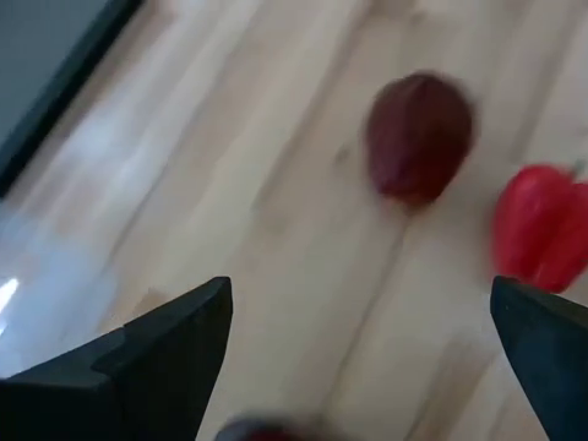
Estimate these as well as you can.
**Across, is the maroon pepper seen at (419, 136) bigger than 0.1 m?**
no

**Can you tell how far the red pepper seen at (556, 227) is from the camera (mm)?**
It's about 223 mm away.

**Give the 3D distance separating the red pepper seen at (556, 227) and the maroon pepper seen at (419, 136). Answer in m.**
I'd say 0.094 m.

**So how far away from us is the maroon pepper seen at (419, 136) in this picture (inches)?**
9.6 in from the camera.

